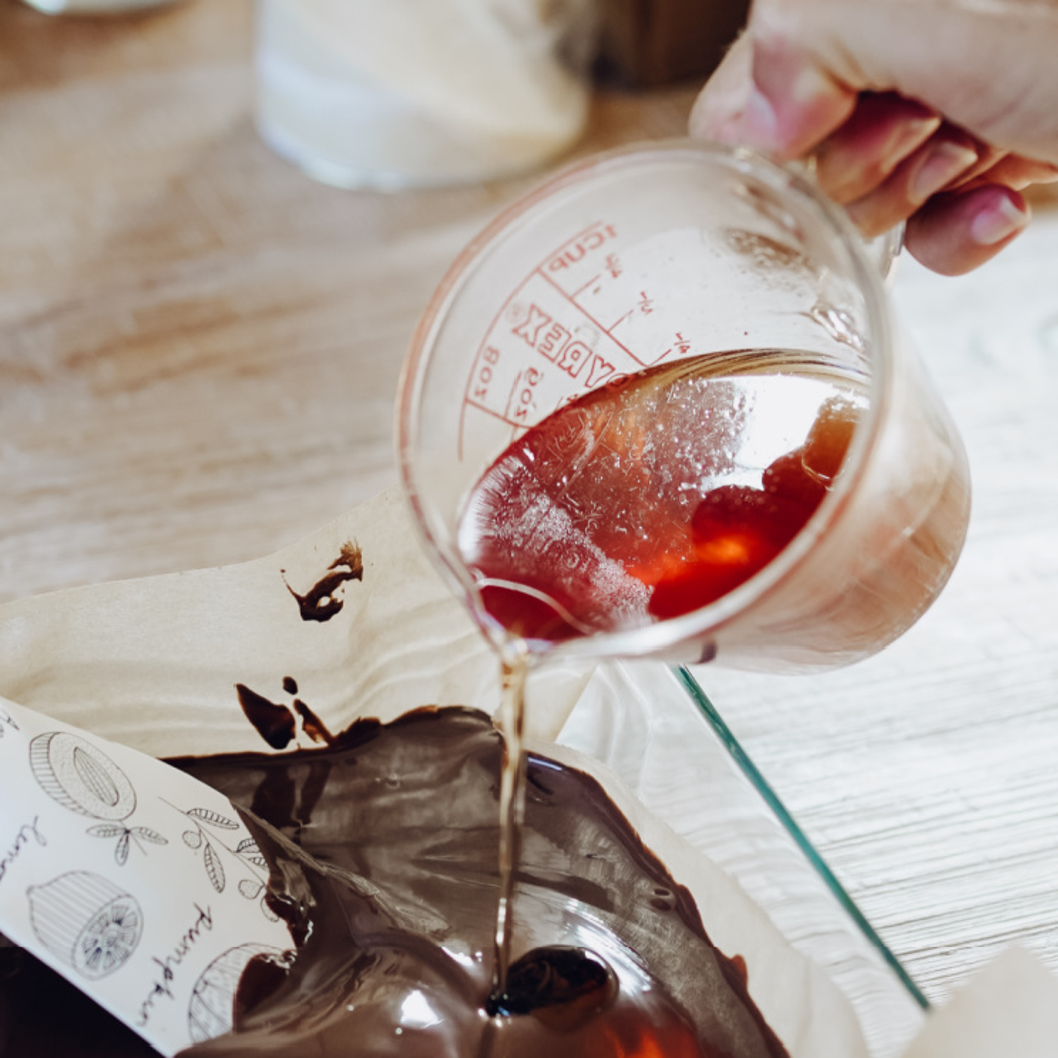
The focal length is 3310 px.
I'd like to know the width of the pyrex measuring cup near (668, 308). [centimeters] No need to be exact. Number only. 10
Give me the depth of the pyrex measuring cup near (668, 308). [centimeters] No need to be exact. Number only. 65
